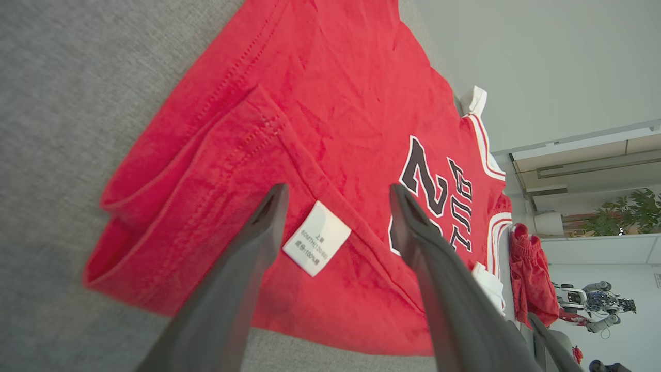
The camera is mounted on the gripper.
Of pixel x=162, y=65 and the white label seen at x=316, y=246, the one farther from the camera is the white label seen at x=316, y=246.
The white label seen at x=316, y=246 and pixel x=162, y=65 sit about 0.10 metres from each other.
Seen from the camera, of pixel x=133, y=47 and pixel x=376, y=65 the further one is pixel x=376, y=65.
